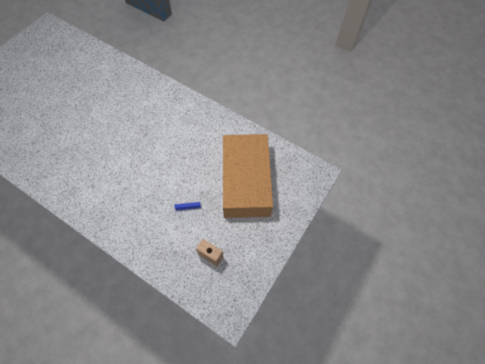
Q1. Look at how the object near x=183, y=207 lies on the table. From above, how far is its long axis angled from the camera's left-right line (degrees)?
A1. 7

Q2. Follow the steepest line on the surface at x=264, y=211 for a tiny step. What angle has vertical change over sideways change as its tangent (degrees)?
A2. 90

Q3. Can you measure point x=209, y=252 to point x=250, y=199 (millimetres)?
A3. 184

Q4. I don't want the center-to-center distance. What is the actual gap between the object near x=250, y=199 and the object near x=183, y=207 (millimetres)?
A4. 68

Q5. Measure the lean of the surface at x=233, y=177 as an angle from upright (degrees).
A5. 90

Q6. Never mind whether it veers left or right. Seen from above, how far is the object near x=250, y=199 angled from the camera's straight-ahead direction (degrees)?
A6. 2

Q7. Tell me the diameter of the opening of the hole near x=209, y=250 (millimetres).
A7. 16

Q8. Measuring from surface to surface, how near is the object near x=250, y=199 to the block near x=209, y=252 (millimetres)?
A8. 97

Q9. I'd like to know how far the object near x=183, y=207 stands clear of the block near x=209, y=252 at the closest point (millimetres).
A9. 115

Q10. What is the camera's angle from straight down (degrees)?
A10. 27

